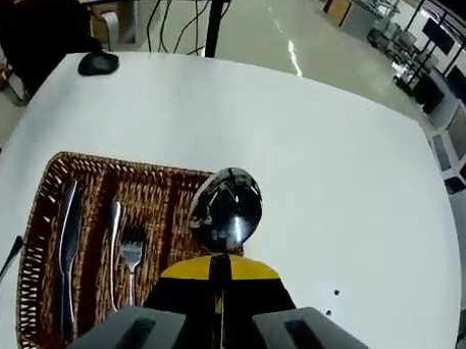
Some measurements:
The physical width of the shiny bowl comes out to 2.1 inches.
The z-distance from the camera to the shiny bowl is 4.9 inches.
